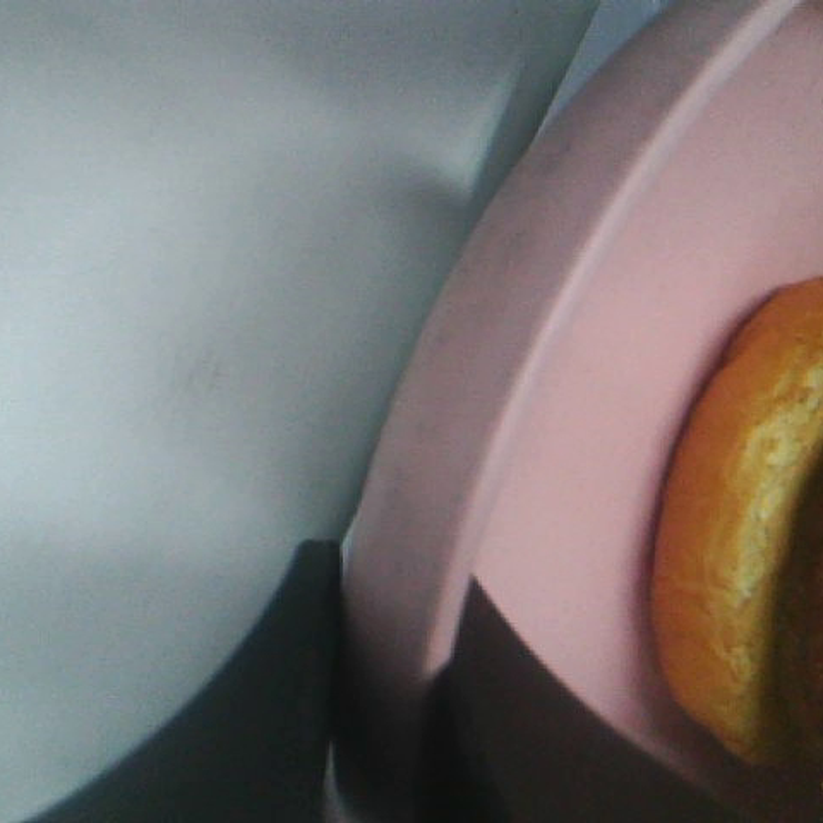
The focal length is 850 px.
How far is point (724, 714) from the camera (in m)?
0.14
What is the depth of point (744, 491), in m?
0.13
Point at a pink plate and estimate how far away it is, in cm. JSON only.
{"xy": [756, 158], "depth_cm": 12.9}
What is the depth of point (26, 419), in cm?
19.4
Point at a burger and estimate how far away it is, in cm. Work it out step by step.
Pixel: (784, 564)
Opposite edges: (783, 288), (783, 767)
Size in pixels = 767 - 288 = 479 px
Actual size ≈ 7.7 cm
Depth = focal length × actual size / size in pixels = 850 × 7.7 / 479 = 13.7 cm
